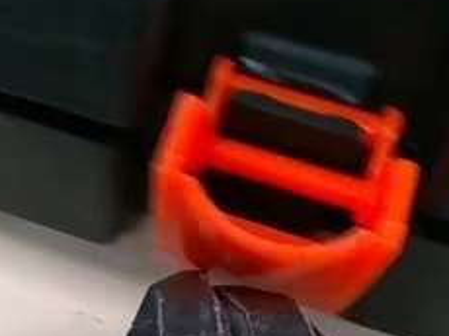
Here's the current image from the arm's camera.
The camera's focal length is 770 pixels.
- How far is the orange latch from where the picture was taken? A rough figure will do. Spell it out.
- Three inches
- Measure the width of the orange latch from the image. A rough figure will do. Spell it out.
- One inch
